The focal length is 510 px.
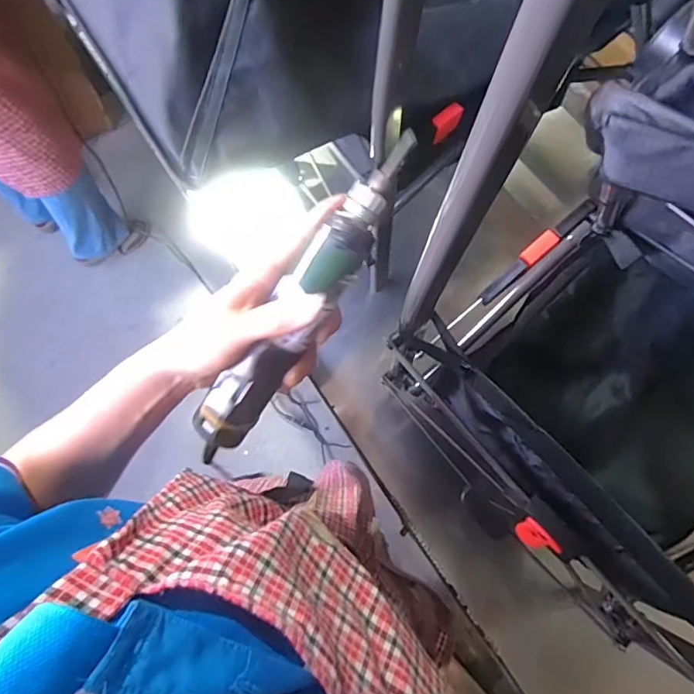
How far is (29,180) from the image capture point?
1.181 metres

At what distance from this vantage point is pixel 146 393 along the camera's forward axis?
345mm

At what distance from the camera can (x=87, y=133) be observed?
4.491ft

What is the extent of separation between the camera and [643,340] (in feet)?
2.034

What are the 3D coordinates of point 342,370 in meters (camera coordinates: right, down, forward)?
(-0.012, 0.049, 1.157)

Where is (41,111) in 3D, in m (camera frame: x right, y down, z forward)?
(-0.705, -0.545, 1.111)

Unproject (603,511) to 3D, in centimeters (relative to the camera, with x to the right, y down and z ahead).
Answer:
(19.5, 12.4, 40.7)

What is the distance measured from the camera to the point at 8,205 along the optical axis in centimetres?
147.1

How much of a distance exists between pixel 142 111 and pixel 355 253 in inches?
9.47

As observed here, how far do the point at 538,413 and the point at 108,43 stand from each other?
23.69 inches

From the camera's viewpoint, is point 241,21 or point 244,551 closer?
point 244,551

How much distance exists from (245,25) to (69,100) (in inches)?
45.42

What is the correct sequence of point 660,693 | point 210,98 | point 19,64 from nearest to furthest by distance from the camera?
1. point 210,98
2. point 660,693
3. point 19,64

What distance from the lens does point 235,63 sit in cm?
38.8

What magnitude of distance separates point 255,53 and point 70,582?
0.380 m

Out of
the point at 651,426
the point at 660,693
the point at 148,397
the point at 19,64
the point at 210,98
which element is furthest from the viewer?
the point at 19,64

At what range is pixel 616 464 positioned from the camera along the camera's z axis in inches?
23.91

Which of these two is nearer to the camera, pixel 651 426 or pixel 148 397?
pixel 148 397

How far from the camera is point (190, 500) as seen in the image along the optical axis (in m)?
0.332

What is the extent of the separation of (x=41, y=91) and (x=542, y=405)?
1.234 metres

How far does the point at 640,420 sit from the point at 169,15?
64.0 centimetres

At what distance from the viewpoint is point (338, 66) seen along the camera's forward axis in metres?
0.441

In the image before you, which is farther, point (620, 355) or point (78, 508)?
point (620, 355)
